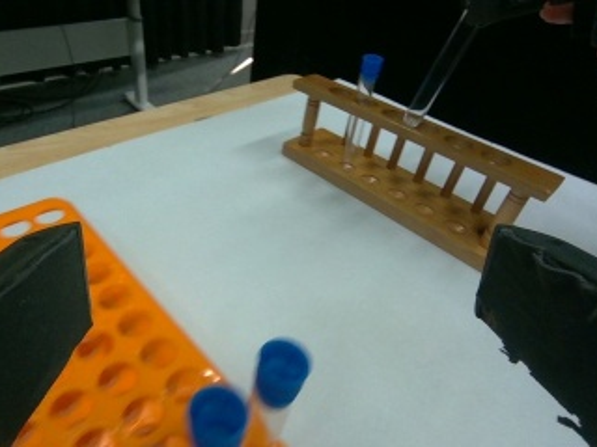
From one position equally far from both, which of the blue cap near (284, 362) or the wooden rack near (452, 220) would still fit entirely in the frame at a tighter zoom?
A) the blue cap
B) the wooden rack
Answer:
A)
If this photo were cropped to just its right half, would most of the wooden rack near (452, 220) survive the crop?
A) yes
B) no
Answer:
A)
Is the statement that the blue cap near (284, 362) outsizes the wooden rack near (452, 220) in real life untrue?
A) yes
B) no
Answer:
A)
